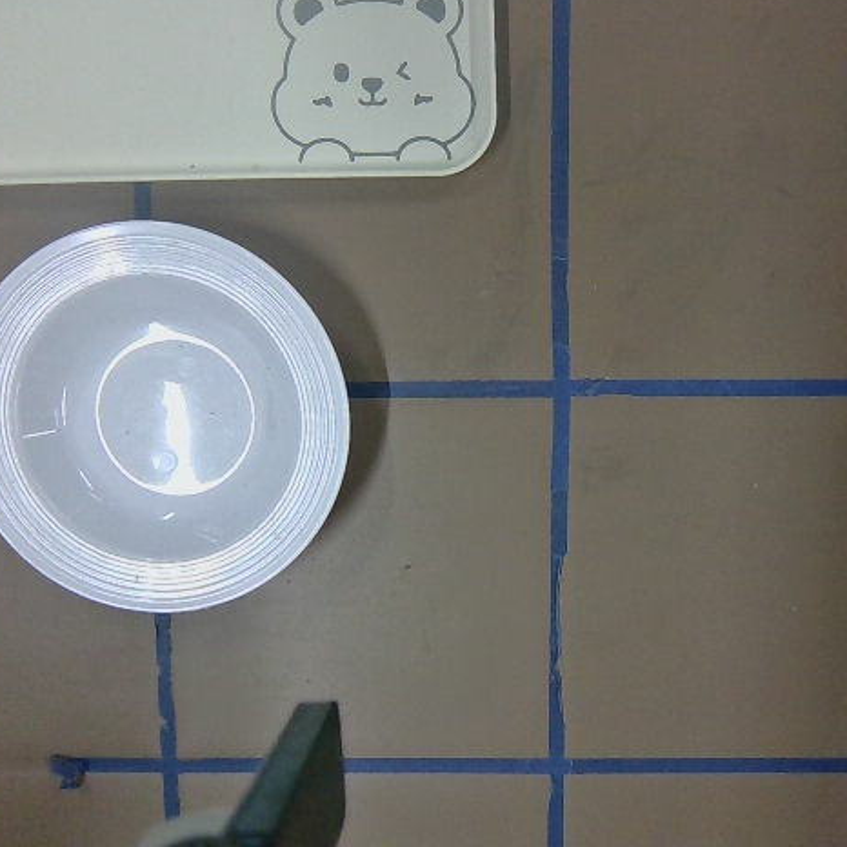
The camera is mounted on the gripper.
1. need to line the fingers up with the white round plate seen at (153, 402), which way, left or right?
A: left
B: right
A
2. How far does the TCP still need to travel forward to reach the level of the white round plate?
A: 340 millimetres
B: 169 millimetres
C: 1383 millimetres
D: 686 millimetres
A
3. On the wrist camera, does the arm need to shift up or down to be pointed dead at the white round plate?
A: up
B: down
A
